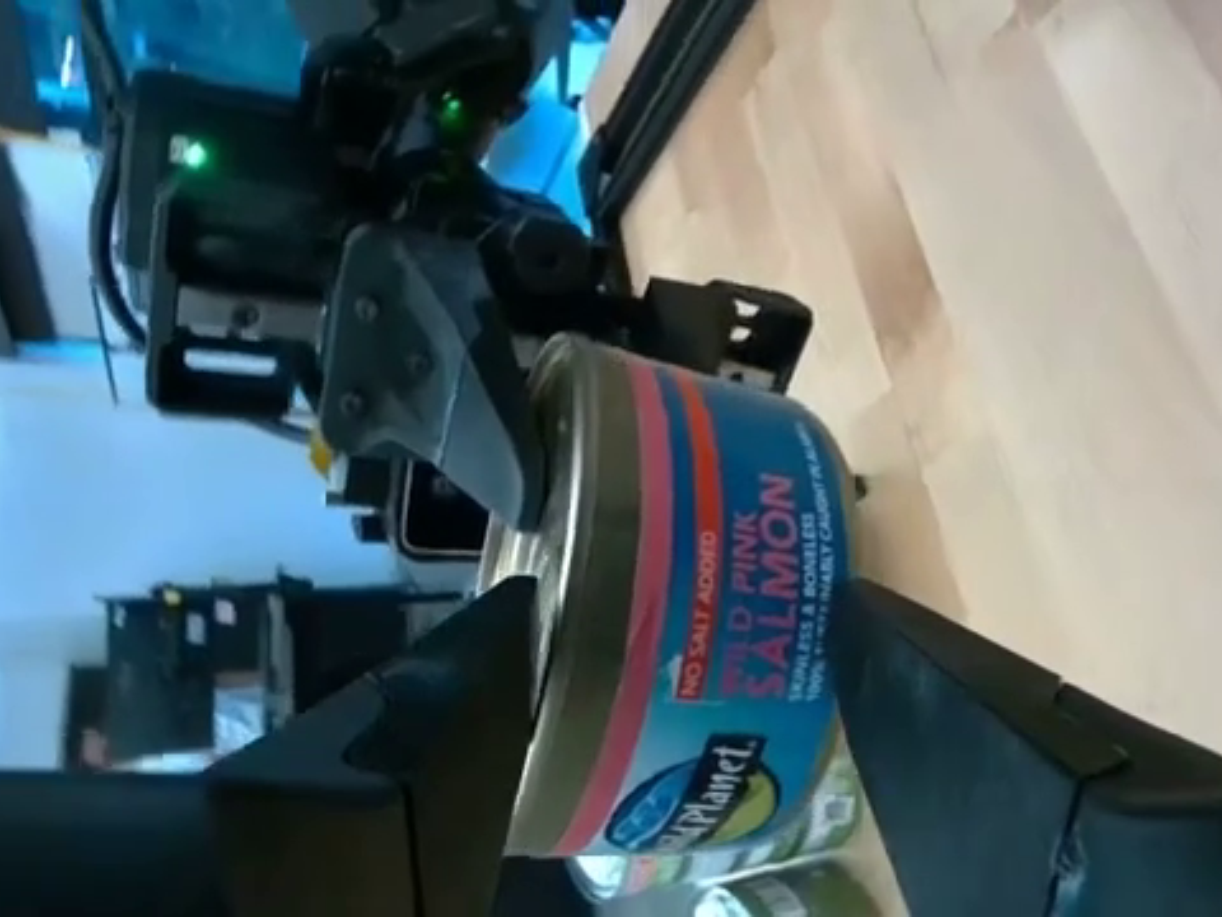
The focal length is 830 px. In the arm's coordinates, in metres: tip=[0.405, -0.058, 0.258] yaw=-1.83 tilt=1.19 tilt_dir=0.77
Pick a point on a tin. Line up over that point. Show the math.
Tin: pixel (688, 548)
Spot straight below the gripper: right of the image
Error right in the image ≈ -0.018 m
Error up in the image ≈ 0.010 m
Image right, in the arm's axes = (cos(yaw), sin(yaw)) = (cos(-1.83), sin(-1.83)) = (-0.256, -0.967)
Image up, in the arm's axes = (-sin(yaw), cos(yaw)) = (0.967, -0.256)
Move = error right * image right + error up * image up = -0.018 * (-0.256, -0.967) + 0.010 * (0.967, -0.256) = (0.014, 0.015) m
Target = tip + move = (0.405, -0.058) + (0.014, 0.015) = (0.419, -0.043) m
Length of the move = sqrt(0.014^2 + 0.015^2) = 0.021 m
Lined up to begin with (within 0.02 m)? 0.021 >= 0.02, so no
